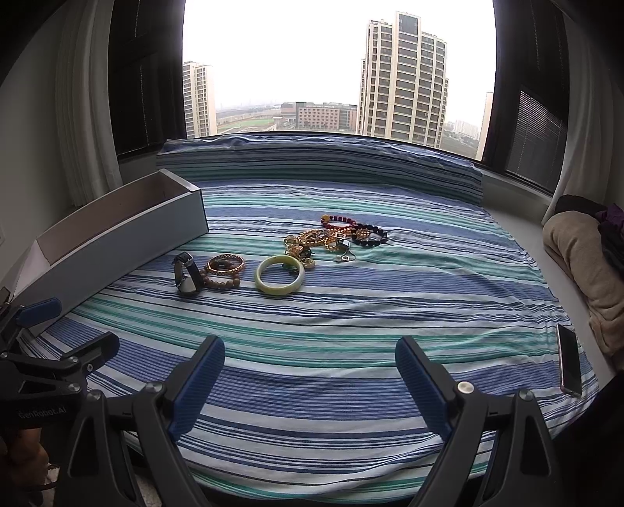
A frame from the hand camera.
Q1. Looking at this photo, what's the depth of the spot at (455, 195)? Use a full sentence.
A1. In this image, the depth of the spot at (455, 195) is roughly 0.662 m.

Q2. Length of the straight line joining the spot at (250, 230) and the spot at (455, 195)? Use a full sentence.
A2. The actual distance between the spot at (250, 230) and the spot at (455, 195) is close to 0.657 m.

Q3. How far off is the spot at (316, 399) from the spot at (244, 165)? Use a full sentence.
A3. distance from the spot at (244, 165) to the spot at (316, 399) is roughly 0.693 m

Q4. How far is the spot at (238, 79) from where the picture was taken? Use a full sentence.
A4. The z-distance from the camera to the spot at (238, 79) is 0.656 m.

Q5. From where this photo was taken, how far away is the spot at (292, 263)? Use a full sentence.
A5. The camera sees the spot at (292, 263) at a depth of 0.379 m.

